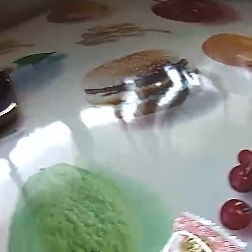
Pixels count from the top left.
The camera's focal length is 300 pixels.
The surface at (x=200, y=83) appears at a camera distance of 0.223 metres.
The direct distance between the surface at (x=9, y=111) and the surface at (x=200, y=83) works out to 0.146 metres.
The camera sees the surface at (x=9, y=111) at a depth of 0.213 metres.
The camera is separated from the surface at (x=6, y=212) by 0.159 metres.
